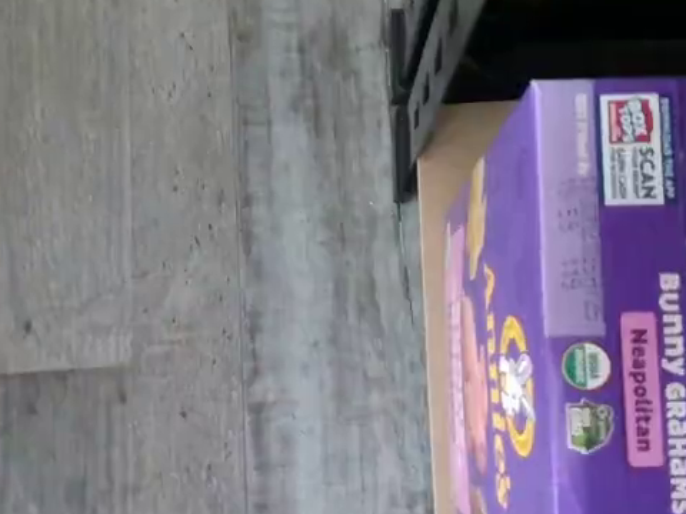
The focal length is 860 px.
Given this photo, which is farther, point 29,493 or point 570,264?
point 29,493

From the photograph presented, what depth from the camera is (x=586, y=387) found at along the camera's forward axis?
7.13 inches

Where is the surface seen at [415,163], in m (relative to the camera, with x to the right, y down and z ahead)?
(0.034, -0.044, 0.405)

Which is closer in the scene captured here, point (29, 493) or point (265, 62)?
point (29, 493)

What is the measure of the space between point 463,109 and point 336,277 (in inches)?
4.61

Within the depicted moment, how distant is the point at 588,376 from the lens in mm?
181

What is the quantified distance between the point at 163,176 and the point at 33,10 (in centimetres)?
11.8

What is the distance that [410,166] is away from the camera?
1.338ft

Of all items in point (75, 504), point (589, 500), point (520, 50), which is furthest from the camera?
point (75, 504)

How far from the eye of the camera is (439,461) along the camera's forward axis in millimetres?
377

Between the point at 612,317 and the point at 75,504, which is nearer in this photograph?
the point at 612,317

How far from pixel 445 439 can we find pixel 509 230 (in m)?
0.178

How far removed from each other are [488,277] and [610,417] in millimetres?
72

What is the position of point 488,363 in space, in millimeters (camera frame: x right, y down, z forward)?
(42, 30, 247)

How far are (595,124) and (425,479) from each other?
295mm

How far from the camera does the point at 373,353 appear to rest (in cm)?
45.4

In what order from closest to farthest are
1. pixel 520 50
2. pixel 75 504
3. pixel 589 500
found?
pixel 589 500
pixel 520 50
pixel 75 504

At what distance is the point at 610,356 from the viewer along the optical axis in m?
0.181

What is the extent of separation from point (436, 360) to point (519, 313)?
0.177 metres

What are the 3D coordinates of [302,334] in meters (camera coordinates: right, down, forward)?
(-0.021, 0.041, 0.454)

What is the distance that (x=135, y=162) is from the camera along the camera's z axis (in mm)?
463

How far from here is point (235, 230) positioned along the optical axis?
460 millimetres

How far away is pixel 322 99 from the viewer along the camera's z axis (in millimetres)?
472
